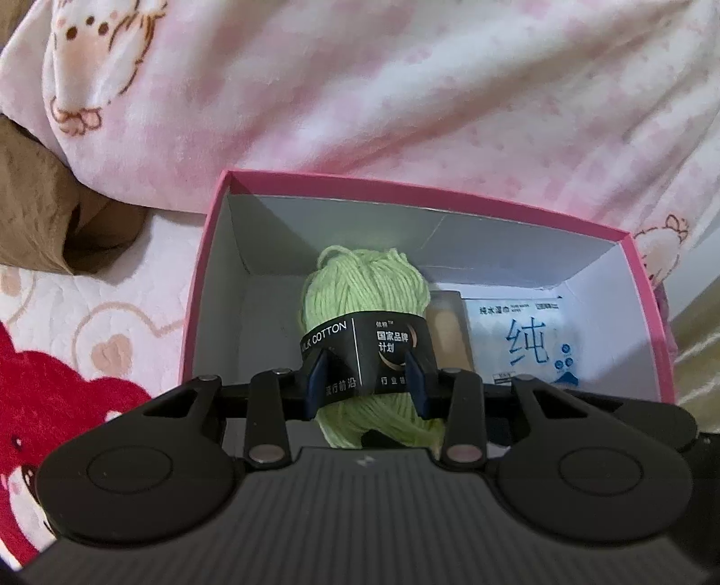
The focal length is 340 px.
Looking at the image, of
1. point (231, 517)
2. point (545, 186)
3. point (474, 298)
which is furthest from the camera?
point (474, 298)

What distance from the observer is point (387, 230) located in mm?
190

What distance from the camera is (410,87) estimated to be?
0.157 metres

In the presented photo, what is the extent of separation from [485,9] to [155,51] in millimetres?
171

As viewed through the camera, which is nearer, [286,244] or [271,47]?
[271,47]

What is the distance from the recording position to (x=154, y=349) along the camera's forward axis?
19.2cm

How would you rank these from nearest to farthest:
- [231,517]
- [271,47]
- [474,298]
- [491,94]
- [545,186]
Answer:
[231,517]
[271,47]
[491,94]
[545,186]
[474,298]

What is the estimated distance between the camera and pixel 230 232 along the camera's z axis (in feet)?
0.554

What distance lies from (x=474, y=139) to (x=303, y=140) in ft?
0.336

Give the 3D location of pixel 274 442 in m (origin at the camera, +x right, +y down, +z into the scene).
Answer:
(-0.019, 0.034, 0.064)

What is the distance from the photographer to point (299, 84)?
151 millimetres

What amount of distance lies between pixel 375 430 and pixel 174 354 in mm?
142

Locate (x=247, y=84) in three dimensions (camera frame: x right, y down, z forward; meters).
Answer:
(-0.060, -0.101, 0.144)

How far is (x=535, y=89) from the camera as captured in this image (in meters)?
0.157

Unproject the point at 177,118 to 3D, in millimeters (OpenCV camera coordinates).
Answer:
(-99, -87, 144)

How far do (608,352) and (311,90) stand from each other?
0.279 meters

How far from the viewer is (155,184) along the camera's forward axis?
173mm

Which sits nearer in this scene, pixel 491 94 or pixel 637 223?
pixel 491 94

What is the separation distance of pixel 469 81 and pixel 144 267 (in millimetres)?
249

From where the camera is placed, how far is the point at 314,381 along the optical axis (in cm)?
11.7

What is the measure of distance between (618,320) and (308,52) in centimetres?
27.8

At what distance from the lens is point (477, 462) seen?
5.6 centimetres

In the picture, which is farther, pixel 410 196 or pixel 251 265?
pixel 251 265
